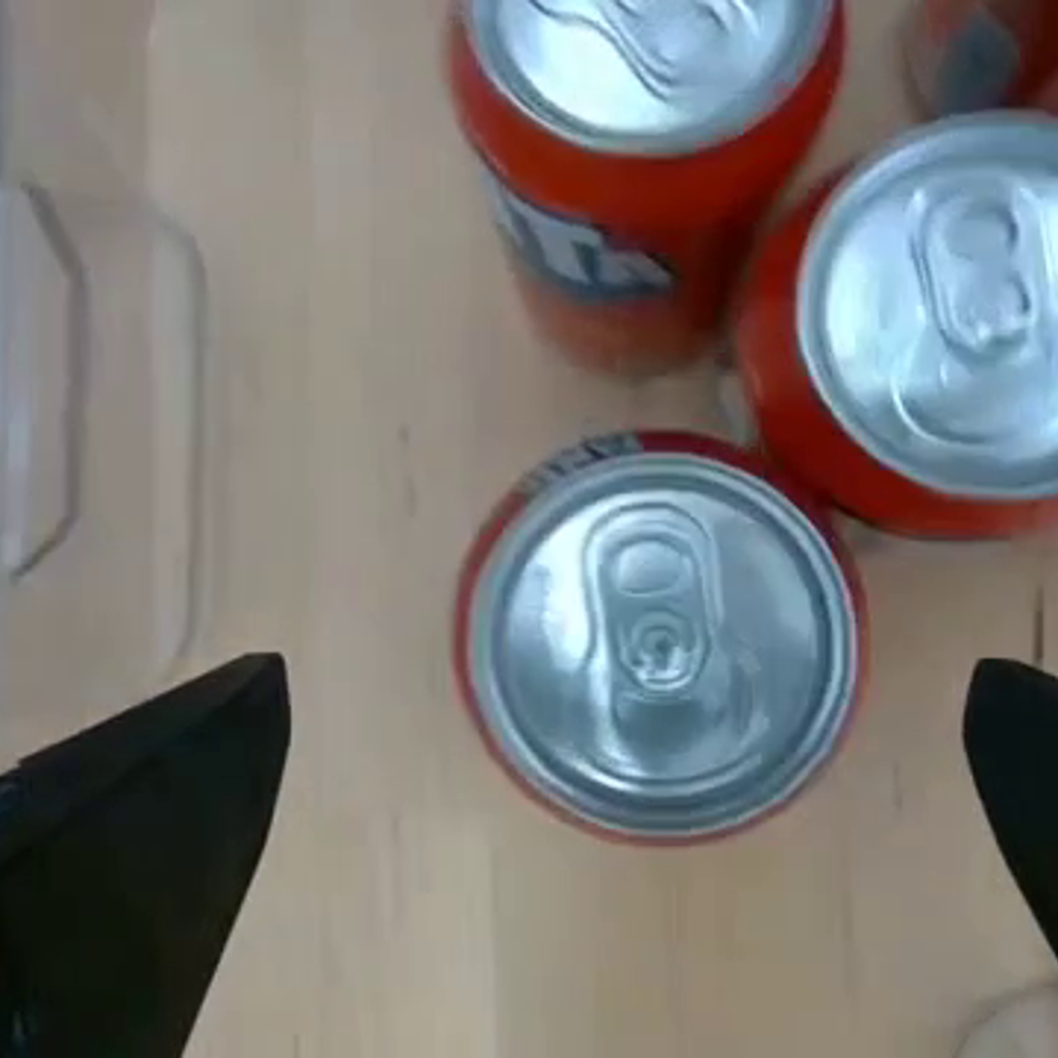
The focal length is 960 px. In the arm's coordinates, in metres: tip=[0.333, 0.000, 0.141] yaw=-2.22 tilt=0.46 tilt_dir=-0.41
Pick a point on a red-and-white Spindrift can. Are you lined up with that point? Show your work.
Red-and-white Spindrift can: pixel (656, 586)
Going straight down, the gripper lands at: (605, 693)
Offset right in the image ≈ 0.008 m
Offset up in the image ≈ 0.015 m
Image right, in the arm's axes = (cos(yaw), sin(yaw)) = (cos(-2.22), sin(-2.22)) = (-0.605, -0.797)
Image up, in the arm's axes = (-sin(yaw), cos(yaw)) = (0.797, -0.605)
Move = offset right * image right + offset up * image up = 0.008 * (-0.605, -0.797) + 0.015 * (0.797, -0.605) = (0.007, -0.015) m
Goal = tip + move = (0.333, 0.000) + (0.007, -0.015) = (0.340, -0.015) m
Length of the move = sqrt(0.007^2 + (-0.015)^2) = 0.017 m
Lined up (within 0.02 m)? 0.017 < 0.02, so yes
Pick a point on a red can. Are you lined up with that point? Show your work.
Red can: pixel (642, 107)
Going straight down, the gripper lands at: (605, 693)
Offset right in the image ≈ 0.008 m
Offset up in the image ≈ 0.086 m
Image right, in the arm's axes = (cos(yaw), sin(yaw)) = (cos(-2.22), sin(-2.22)) = (-0.605, -0.797)
Image up, in the arm's axes = (-sin(yaw), cos(yaw)) = (0.797, -0.605)
Move = offset right * image right + offset up * image up = 0.008 * (-0.605, -0.797) + 0.086 * (0.797, -0.605) = (0.064, -0.058) m
Goal = tip + move = (0.333, 0.000) + (0.064, -0.058) = (0.397, -0.058) m
Length of the move = sqrt(0.064^2 + (-0.058)^2) = 0.086 m
Lined up (within 0.02 m)? 0.086 >= 0.02, so no
